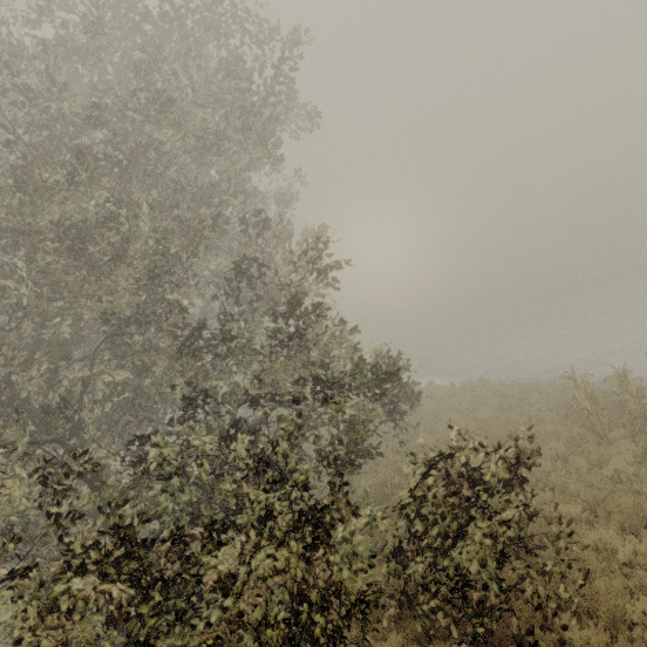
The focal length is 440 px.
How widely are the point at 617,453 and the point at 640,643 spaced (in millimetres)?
6328

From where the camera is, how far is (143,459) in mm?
6585

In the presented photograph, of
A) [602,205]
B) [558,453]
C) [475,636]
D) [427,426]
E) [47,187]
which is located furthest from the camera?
[602,205]

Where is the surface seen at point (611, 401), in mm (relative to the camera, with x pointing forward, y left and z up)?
(15998, -9704, -2578)

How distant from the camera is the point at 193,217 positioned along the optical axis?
863 cm

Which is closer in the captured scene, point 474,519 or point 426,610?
point 474,519

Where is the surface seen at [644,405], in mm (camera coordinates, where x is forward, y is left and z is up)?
(12522, -8417, -2112)

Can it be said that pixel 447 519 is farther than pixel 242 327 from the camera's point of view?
No

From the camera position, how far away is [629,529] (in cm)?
946

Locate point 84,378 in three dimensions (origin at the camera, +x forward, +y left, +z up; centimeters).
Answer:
(916, 516, -116)

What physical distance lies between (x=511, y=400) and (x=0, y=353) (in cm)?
1882

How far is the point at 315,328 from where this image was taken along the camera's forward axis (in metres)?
10.5

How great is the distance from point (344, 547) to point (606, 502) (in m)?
7.82

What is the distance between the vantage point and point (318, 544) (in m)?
5.37

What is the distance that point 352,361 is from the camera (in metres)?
8.70

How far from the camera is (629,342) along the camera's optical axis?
26.4m

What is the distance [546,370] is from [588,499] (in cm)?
1706

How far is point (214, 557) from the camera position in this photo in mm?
4637

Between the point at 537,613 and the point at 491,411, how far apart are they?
12.3 m

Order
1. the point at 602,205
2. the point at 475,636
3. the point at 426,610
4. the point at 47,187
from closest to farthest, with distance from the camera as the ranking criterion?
the point at 47,187, the point at 475,636, the point at 426,610, the point at 602,205

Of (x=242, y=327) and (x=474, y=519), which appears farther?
(x=242, y=327)
